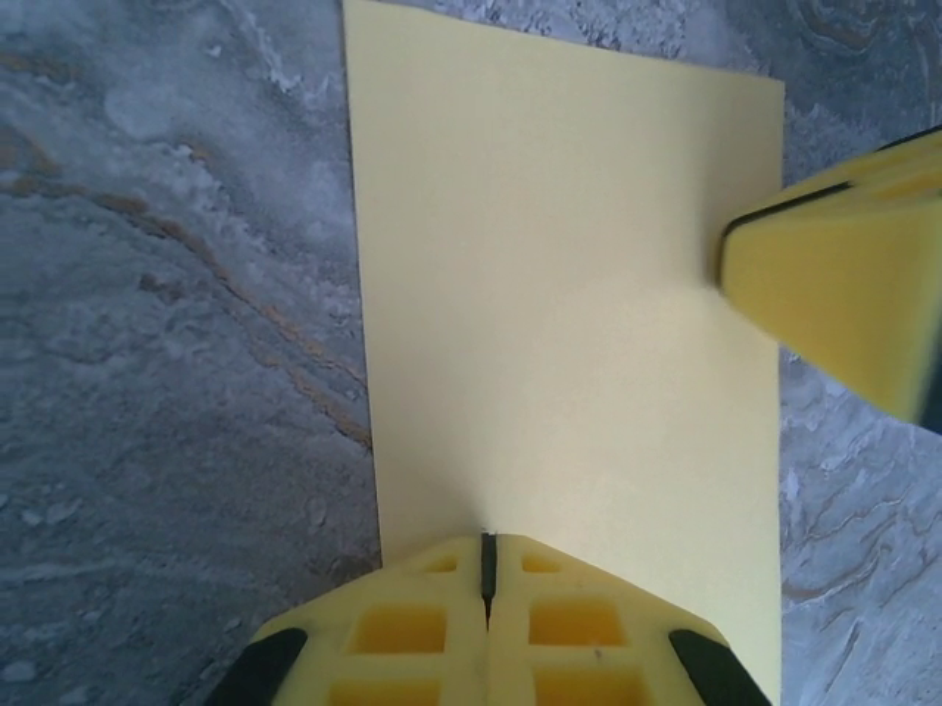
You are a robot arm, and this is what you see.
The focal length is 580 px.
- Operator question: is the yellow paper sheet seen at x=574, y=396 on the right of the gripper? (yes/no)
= yes
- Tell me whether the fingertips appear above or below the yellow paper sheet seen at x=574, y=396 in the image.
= below
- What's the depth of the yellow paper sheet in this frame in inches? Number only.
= 4
